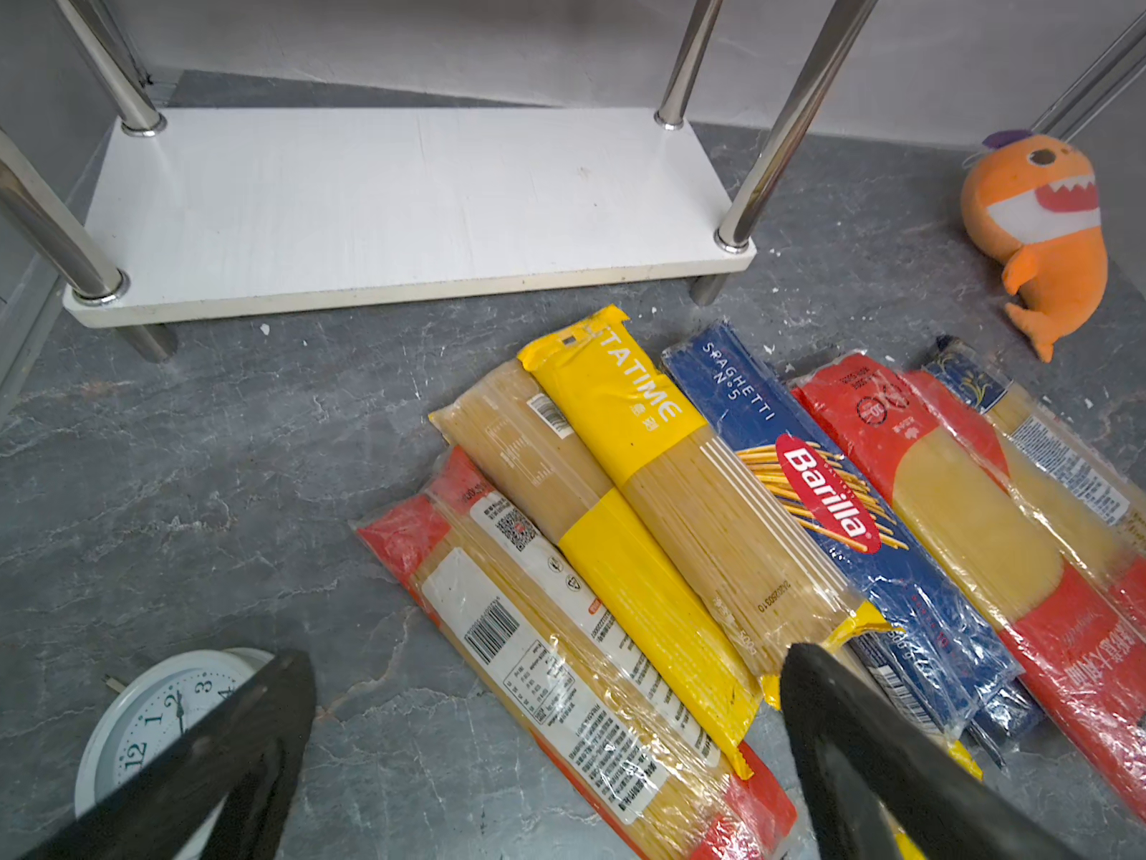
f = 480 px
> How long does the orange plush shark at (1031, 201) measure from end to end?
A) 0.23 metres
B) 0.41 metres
A
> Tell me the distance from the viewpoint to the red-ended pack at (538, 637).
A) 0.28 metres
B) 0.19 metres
A
